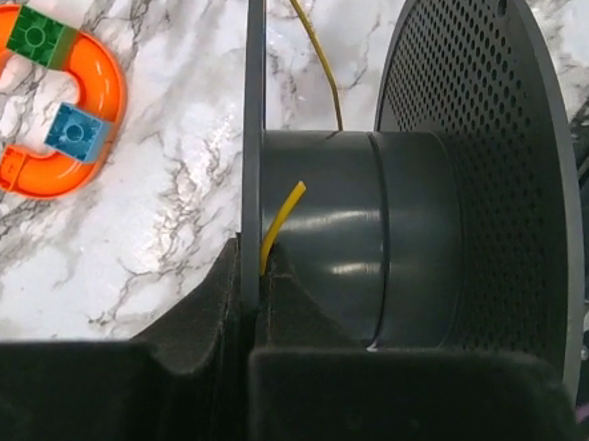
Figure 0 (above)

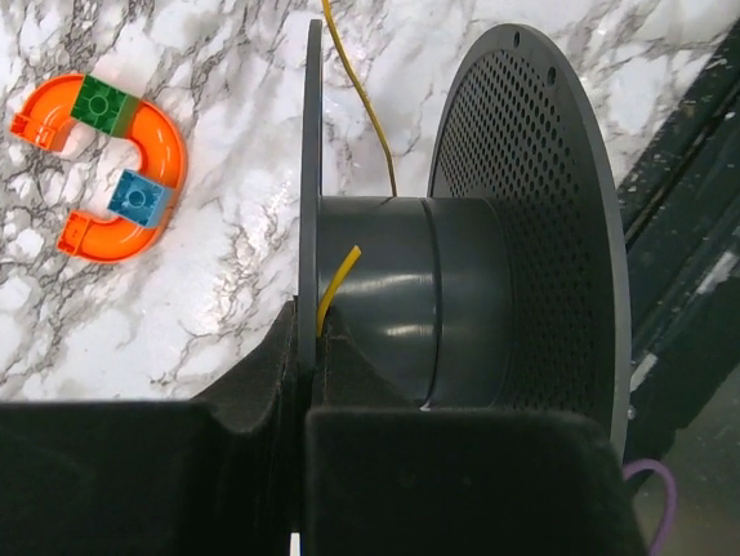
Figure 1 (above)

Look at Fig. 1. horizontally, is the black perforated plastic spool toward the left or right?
Right
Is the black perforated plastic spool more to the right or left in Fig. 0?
Right
